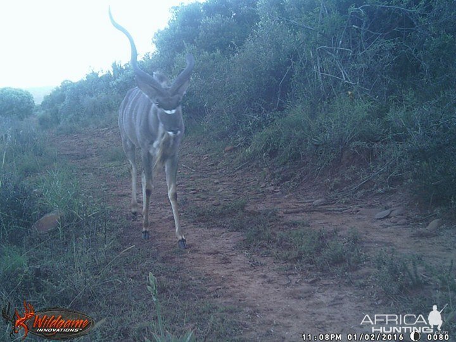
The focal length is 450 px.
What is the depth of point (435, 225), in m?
5.43
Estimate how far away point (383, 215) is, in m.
6.11
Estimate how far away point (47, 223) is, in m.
5.73
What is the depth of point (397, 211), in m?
6.08
